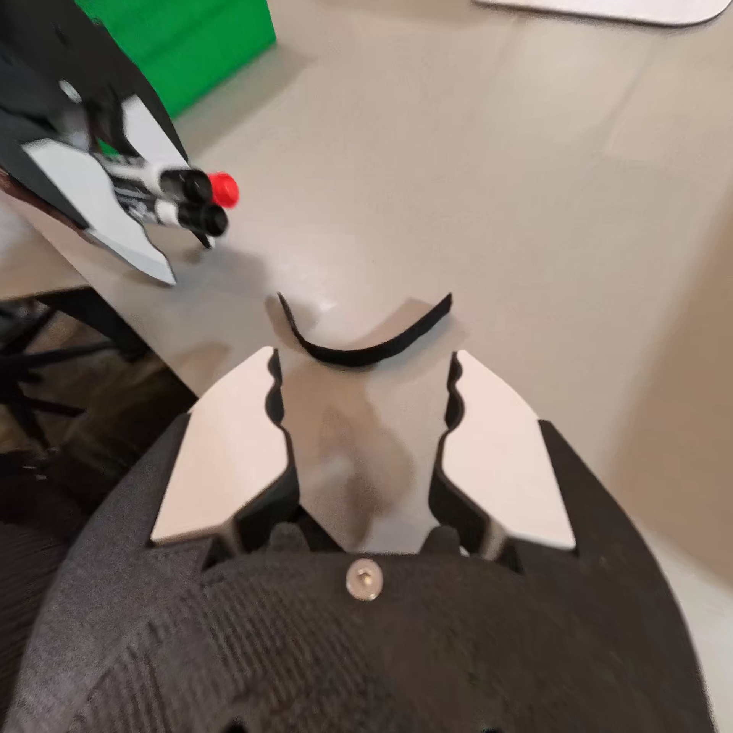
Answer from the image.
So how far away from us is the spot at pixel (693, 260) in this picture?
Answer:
18.2 cm
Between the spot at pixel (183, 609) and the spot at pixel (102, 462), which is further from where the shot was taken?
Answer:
the spot at pixel (102, 462)
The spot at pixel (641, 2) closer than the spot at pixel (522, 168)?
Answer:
no
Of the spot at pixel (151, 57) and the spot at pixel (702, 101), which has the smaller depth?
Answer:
the spot at pixel (702, 101)
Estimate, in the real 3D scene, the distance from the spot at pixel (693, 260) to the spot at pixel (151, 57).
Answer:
49.3 cm
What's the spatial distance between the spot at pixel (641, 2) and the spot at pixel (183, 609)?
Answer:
49.7 cm
